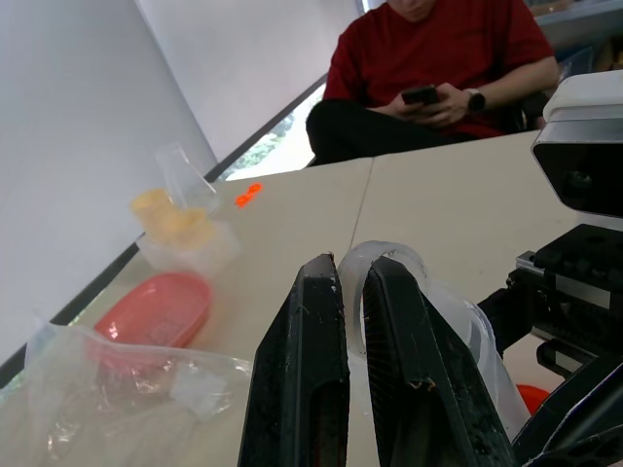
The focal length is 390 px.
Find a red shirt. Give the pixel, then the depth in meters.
(434, 49), 0.982m
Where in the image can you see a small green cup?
I can't spot any small green cup.
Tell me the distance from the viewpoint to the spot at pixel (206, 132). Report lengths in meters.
1.004m
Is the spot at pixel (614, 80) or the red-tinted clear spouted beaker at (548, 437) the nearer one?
The camera can't see the red-tinted clear spouted beaker from here.
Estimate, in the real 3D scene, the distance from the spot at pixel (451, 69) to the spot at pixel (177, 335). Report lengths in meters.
0.931m
